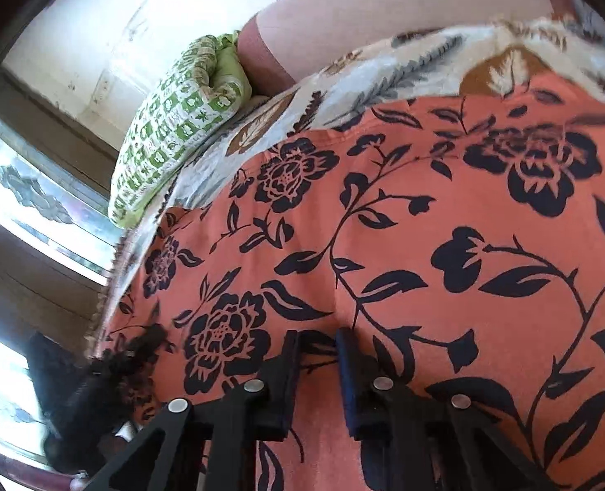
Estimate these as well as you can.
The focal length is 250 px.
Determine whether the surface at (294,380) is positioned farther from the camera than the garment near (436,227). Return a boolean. False
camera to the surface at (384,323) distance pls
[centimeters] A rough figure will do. 10 centimeters.
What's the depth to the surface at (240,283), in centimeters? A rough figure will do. 16 centimeters.
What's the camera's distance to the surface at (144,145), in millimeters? 462 millimeters.
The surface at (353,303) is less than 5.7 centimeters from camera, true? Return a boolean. False
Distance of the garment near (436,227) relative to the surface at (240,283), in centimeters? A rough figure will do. 12 centimeters.
